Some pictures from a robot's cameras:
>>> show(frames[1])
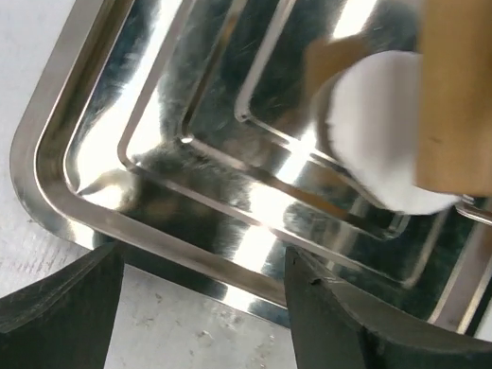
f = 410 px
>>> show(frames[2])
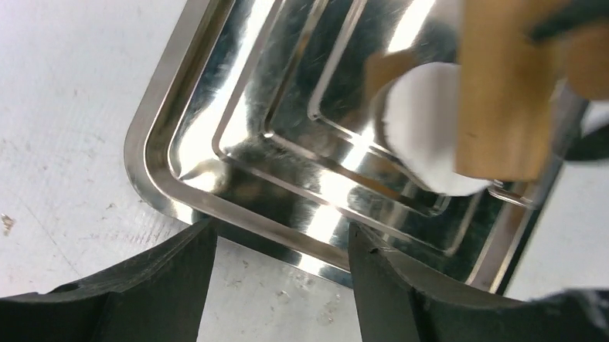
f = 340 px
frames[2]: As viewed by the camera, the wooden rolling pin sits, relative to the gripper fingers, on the right.
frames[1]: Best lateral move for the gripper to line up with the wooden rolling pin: right.
